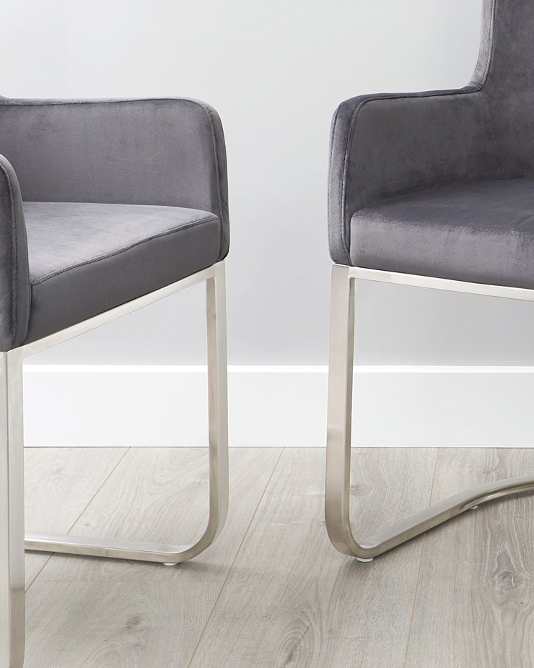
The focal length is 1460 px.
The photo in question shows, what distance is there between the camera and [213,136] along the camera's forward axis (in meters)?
1.98

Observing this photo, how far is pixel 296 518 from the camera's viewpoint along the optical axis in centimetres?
227

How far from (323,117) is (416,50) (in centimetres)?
20

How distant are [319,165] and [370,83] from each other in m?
0.17

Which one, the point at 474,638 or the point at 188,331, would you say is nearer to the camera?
the point at 474,638

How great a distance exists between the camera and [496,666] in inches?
69.1

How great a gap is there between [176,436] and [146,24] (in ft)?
2.37

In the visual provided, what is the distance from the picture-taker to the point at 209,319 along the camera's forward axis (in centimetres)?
204

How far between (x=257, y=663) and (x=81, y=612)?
28 cm

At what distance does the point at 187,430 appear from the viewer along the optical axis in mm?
2613

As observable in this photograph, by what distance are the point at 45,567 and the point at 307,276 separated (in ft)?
2.46

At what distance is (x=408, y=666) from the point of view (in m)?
1.76

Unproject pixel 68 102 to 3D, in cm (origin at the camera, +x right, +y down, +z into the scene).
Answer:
(-28, -33, 205)

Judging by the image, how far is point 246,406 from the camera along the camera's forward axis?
8.58 ft

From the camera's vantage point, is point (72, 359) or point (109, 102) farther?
point (72, 359)

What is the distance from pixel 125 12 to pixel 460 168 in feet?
2.27

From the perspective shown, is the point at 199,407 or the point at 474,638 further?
the point at 199,407

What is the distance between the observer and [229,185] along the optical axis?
94.1 inches

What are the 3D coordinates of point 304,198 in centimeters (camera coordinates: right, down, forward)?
(6, -23, 255)

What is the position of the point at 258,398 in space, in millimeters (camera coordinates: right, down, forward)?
(-15, 112, 2613)

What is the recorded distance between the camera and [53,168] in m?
2.07
